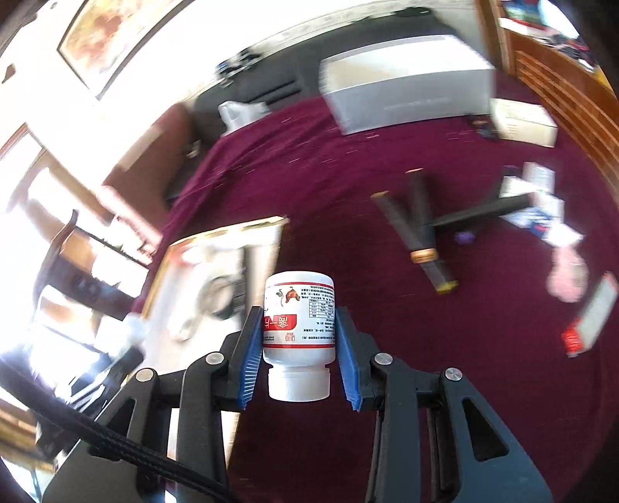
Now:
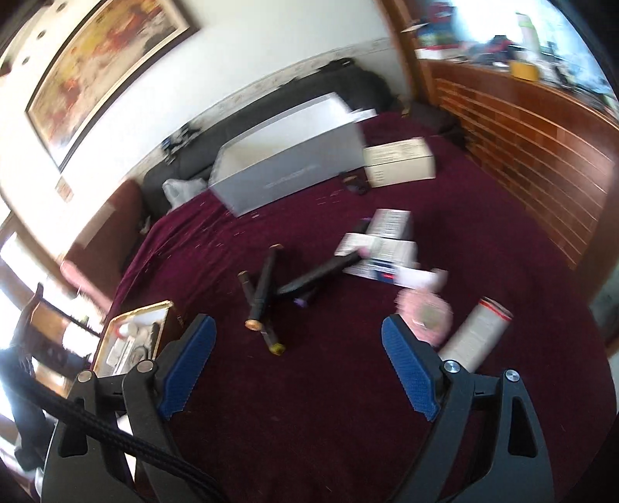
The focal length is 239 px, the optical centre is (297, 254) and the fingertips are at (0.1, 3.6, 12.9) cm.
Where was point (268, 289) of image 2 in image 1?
[429, 216]
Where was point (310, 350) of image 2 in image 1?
[480, 294]
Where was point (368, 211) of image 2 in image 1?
[509, 160]
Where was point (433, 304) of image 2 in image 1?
[579, 265]
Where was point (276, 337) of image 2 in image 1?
[449, 272]
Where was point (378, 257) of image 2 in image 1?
[539, 208]
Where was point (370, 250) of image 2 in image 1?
[537, 198]
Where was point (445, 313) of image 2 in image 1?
[585, 276]
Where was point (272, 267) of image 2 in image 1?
[426, 193]
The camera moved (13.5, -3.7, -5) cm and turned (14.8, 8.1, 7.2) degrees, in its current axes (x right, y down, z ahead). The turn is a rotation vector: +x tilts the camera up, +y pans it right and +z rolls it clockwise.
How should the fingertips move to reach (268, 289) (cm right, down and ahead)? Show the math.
Match in image 1: (429, 216)
Lens distortion: too large to triangulate
Depth by eye ≈ 29.0 cm
Right of the camera = (x - centre x) · depth / focal length = (268 - 297) · 29.0 / 239 = -3.5 cm
Down from the camera = (y - centre y) · depth / focal length = (289 - 254) · 29.0 / 239 = 4.2 cm
From the fingertips = (right, down, depth) - fingertips = (-3.5, 4.2, 29.0) - (0.1, 3.6, 12.9) = (-3.6, 0.6, 16.1) cm
Between the fingers? no
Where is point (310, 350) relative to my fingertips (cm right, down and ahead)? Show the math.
Match in image 1: (480, 294)
Lens distortion: too large to triangulate
Depth by eye ≈ 23.5 cm
Right of the camera ≈ 1.3 cm
Down from the camera ≈ 10.1 cm
From the fingertips = (right, down, depth) - fingertips = (1.3, 10.1, 23.5) - (0.1, 3.6, 12.9) = (1.2, 6.5, 10.6) cm
Between the fingers? no
